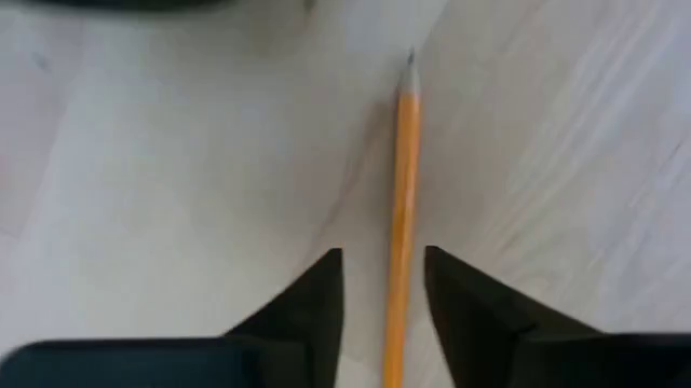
The orange pencil at pixel (408, 87) within 0.08 metres of the fingers' ends? (Y/N) Answer: Y
